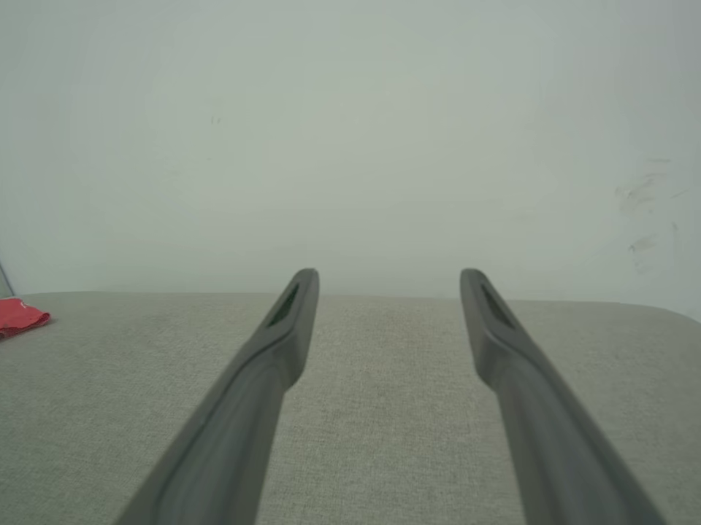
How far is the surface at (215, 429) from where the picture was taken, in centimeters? Approximately 6.5 centimeters.
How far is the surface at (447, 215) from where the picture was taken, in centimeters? It's roughly 62.0 centimeters from the lens.
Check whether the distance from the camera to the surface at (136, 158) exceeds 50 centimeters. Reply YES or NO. YES
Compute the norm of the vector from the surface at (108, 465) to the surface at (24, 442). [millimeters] They're about 90 millimeters apart.
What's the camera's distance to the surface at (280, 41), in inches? About 22.5 inches.
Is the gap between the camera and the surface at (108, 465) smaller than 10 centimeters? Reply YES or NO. NO
